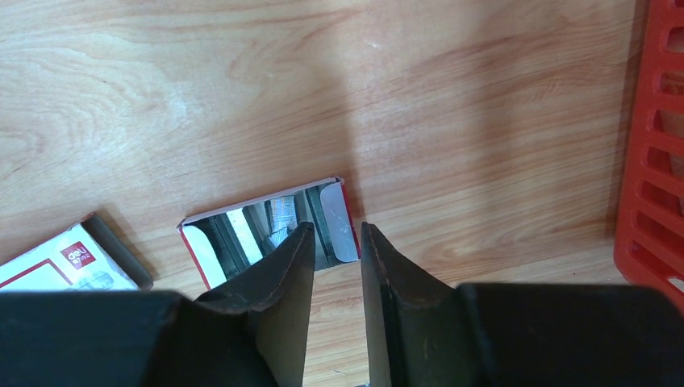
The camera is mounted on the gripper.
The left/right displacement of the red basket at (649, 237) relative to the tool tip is 0.13 m right.
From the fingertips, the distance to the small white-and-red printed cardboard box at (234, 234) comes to 0.04 m.
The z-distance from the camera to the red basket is 0.14 m.
